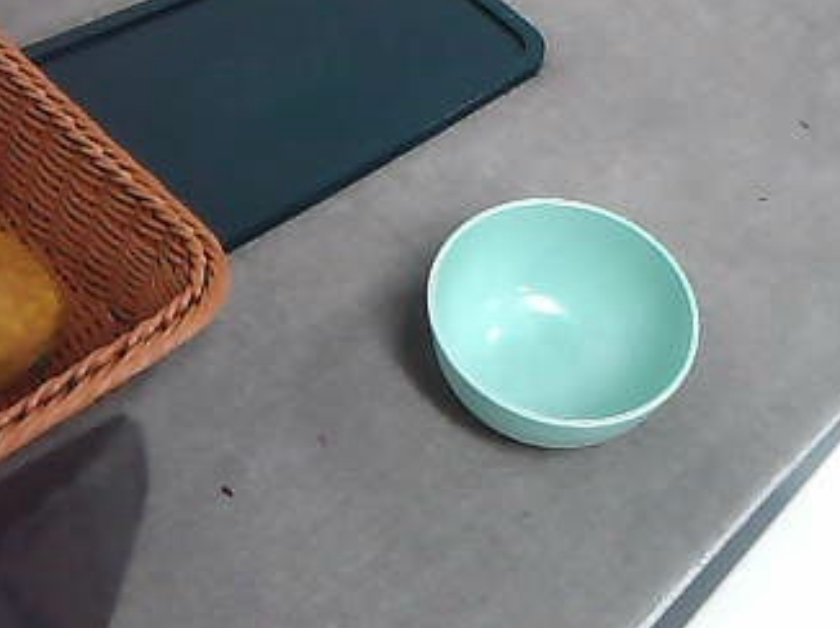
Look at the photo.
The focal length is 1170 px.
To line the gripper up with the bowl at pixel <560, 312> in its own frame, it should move 0.5 in to the left and 7.8 in down.
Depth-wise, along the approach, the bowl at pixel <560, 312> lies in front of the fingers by 15.9 in.
